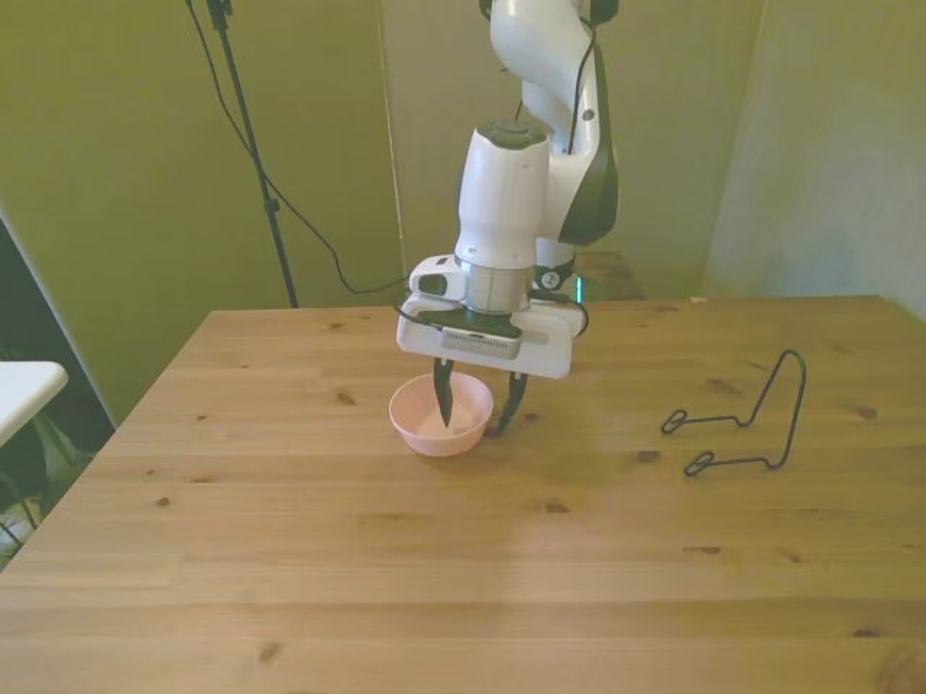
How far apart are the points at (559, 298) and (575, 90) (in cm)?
26.0
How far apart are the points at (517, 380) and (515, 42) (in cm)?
40.1
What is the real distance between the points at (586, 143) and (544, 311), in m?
0.201
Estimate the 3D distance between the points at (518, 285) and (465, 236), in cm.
7.3
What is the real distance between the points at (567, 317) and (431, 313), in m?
0.148
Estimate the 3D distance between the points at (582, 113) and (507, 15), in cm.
15.0
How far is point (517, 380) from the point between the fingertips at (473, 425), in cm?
9.1
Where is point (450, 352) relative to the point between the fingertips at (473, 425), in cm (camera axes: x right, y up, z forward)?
-2.7, 9.1, -5.7
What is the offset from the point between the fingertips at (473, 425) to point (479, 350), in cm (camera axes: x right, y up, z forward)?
0.5, 9.3, -6.5
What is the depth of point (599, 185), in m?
0.608
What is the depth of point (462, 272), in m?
0.586
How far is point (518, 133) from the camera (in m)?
0.536
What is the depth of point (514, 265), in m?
0.571
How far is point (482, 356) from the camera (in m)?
0.641
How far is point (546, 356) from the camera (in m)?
0.624
